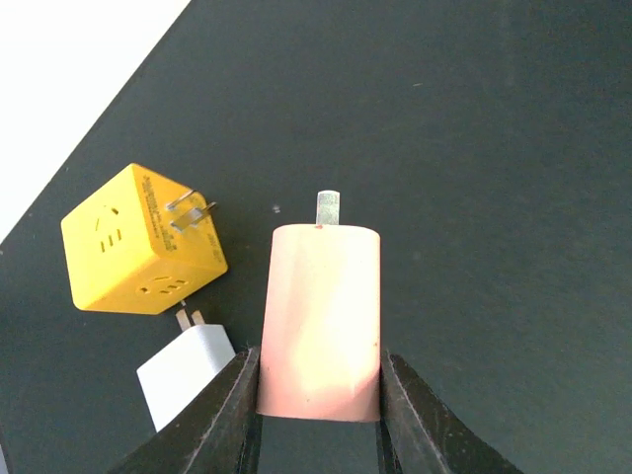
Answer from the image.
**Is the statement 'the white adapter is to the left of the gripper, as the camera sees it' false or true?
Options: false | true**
true

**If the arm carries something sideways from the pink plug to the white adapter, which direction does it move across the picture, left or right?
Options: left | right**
left

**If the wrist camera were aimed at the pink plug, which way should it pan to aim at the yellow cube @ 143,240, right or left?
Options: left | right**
left

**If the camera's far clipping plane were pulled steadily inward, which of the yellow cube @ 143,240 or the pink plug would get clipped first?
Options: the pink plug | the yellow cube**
the yellow cube

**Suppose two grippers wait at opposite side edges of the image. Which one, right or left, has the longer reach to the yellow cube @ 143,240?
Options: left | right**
right

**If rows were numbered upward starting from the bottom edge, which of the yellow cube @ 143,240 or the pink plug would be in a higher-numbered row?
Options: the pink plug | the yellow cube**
the yellow cube

